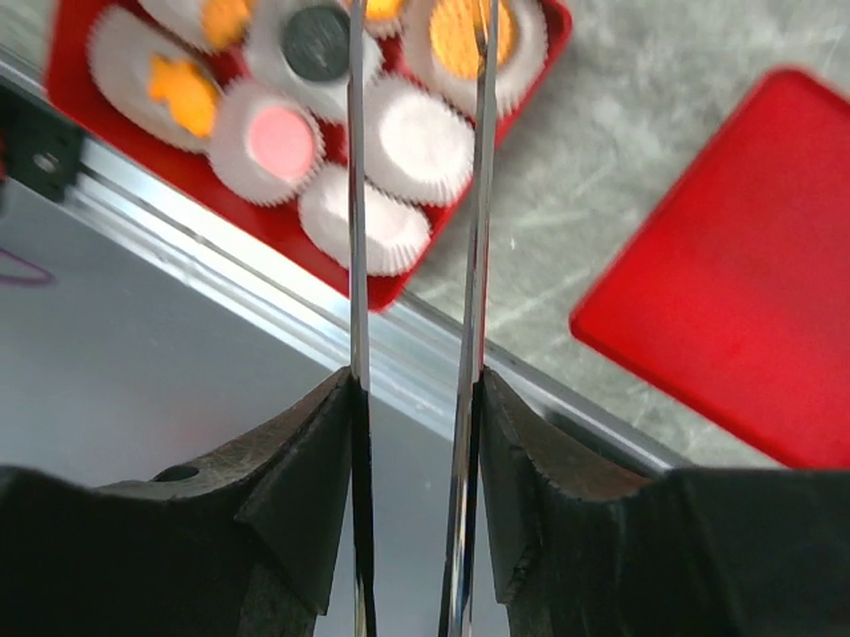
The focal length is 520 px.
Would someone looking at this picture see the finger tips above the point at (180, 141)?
No

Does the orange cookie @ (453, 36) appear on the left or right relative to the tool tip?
Right

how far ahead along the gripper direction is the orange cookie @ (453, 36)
Around 9.1 inches

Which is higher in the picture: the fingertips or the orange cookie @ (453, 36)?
The orange cookie @ (453, 36)

